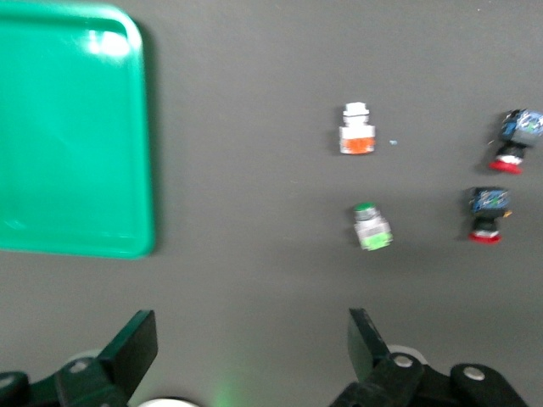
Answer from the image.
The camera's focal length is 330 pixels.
Q: distance gripper fingertips→the green tray seen at (76,195)? [cm]
A: roughly 43.8 centimeters
